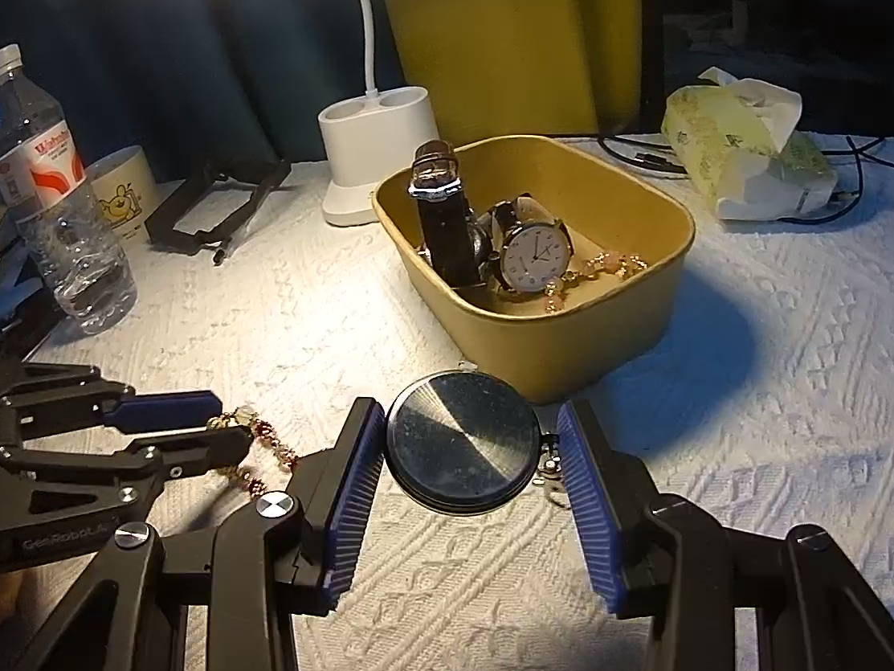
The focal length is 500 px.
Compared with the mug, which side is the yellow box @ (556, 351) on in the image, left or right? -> right
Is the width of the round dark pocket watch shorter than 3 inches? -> yes
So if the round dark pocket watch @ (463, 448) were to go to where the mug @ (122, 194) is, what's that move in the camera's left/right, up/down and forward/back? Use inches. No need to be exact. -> left: 13 inches / up: 5 inches / forward: 10 inches
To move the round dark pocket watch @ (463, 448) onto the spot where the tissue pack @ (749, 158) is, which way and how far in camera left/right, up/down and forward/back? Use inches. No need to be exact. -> right: 6 inches / up: 4 inches / forward: 5 inches
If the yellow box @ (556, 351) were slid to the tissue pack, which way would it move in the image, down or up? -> up
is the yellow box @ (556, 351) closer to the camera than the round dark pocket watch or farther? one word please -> farther
